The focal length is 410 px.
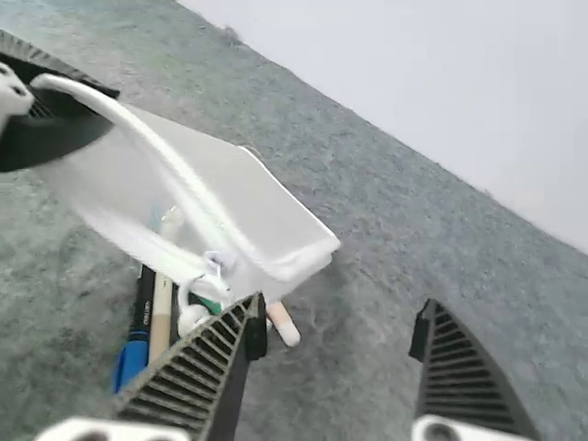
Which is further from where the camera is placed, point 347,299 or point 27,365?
point 347,299

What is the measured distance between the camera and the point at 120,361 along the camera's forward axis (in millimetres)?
247

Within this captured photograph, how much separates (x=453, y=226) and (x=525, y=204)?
0.333ft

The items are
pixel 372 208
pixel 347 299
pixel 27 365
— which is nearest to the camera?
pixel 27 365

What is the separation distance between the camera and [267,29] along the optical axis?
0.54 meters

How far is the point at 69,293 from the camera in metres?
0.26

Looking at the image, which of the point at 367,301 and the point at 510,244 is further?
the point at 510,244

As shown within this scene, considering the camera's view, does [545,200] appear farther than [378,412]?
Yes

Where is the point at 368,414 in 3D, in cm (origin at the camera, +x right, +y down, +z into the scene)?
(4.2, 12.3, 26.4)

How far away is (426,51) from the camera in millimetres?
444

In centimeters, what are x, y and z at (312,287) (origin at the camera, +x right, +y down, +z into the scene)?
(0.8, 5.1, 32.0)

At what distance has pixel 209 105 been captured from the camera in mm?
437

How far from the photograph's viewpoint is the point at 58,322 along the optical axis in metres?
0.25

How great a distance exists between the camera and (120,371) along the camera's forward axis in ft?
0.80

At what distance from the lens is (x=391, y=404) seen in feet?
0.90

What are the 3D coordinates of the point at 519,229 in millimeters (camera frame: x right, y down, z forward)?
(235, 9, 450)

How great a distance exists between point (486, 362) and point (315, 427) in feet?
0.61

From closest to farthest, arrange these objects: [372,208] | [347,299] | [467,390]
[467,390] < [347,299] < [372,208]

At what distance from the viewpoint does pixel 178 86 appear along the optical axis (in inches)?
17.41

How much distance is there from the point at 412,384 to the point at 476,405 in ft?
0.74

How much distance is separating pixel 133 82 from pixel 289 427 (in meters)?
0.36

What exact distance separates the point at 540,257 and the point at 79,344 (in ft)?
1.38

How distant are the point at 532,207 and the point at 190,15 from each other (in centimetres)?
49.4
